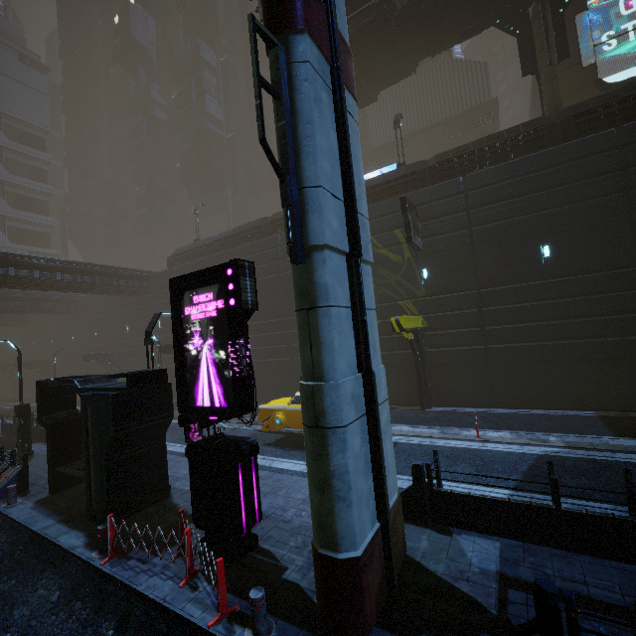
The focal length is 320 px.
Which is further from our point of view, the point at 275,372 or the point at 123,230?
the point at 123,230

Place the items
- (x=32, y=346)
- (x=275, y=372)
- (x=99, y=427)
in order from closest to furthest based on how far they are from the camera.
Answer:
(x=99, y=427) < (x=275, y=372) < (x=32, y=346)

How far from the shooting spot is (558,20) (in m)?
17.5

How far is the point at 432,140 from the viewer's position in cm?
3177

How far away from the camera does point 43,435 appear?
17844mm

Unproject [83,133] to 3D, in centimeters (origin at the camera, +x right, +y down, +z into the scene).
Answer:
(-4701, -3703, 6388)

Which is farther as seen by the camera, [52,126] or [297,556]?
[52,126]

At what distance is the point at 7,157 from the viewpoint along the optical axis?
54.2 meters

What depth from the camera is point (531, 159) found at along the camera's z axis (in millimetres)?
14922

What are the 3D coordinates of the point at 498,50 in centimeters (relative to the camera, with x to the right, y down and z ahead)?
(3577, -5311, 6306)

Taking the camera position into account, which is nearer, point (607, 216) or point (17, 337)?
point (607, 216)

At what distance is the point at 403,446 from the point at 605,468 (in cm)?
565

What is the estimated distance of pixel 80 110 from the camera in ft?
211

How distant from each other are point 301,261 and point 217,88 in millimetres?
55614

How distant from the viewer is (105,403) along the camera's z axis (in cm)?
813

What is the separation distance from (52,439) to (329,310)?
11669 mm

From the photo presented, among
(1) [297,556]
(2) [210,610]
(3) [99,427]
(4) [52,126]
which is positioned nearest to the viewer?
(2) [210,610]

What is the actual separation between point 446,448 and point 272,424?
267 inches

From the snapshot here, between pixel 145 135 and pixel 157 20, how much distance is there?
21045 mm

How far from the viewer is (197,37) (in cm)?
4912

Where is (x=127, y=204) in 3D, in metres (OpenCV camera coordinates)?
(-34.78, -20.80, 58.12)

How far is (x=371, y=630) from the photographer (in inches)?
177

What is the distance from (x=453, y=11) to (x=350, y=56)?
19.9 metres
